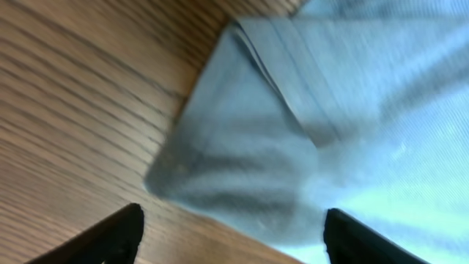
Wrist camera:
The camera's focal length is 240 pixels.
Aligning the fingers with the grey garment @ x=323, y=127, as seen in the wrist camera, takes a vertical move of 0.027 m up.
In camera coordinates, the grey garment @ x=323, y=127 has a depth of 0.107 m.
Seen from the wrist camera, the grey garment @ x=323, y=127 is offset from the fingertips by 0.040 m right.
